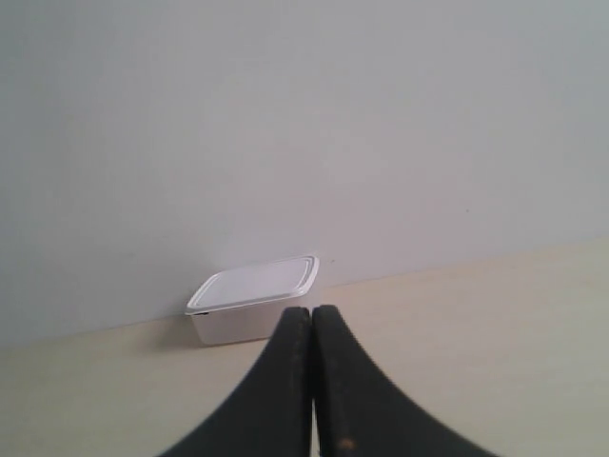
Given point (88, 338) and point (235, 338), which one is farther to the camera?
point (88, 338)

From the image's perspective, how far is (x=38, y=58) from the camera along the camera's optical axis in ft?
2.351

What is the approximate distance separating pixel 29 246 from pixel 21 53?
32.4 centimetres

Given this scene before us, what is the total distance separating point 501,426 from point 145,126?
61.5cm

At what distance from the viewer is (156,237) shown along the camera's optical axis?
795 mm

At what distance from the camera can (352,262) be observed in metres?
0.763

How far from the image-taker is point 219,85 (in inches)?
27.42

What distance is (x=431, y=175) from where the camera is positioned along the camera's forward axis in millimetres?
699

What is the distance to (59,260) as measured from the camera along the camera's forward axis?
0.831 meters

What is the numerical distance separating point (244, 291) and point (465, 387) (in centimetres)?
33.8

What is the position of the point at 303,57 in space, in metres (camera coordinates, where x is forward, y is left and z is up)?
(0.667, 0.000, 0.215)

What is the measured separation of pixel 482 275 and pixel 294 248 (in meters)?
0.289

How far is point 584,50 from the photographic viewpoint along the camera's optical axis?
621 mm

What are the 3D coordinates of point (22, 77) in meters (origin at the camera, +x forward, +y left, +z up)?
(0.730, 0.432, 0.203)

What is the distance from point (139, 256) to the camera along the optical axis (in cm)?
81.1

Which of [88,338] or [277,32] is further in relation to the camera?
[88,338]

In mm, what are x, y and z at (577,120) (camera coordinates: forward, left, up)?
(649, -376, 122)

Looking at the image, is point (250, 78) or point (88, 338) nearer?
point (250, 78)

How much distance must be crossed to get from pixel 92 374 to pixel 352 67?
23.18 inches

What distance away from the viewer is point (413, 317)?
0.616 meters

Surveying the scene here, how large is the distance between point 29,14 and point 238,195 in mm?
403
